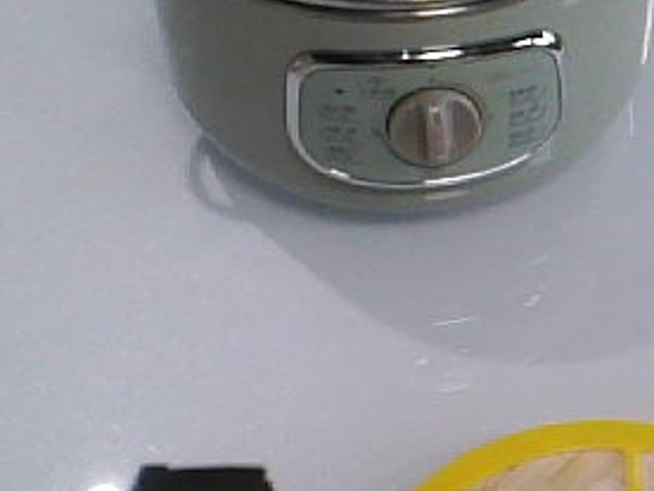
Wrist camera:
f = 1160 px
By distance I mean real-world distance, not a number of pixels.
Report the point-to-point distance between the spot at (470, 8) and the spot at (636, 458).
approximately 19.1 centimetres

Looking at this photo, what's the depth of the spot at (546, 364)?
approximately 51.5 centimetres

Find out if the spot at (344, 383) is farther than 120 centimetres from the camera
no

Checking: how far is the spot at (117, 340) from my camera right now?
approximately 54.2 centimetres

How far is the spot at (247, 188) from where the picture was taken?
approximately 59.5 centimetres

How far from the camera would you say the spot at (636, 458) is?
approximately 45.7 centimetres

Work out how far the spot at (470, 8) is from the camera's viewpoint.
approximately 45.9 centimetres

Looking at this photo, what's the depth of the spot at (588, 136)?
approximately 54.6 centimetres

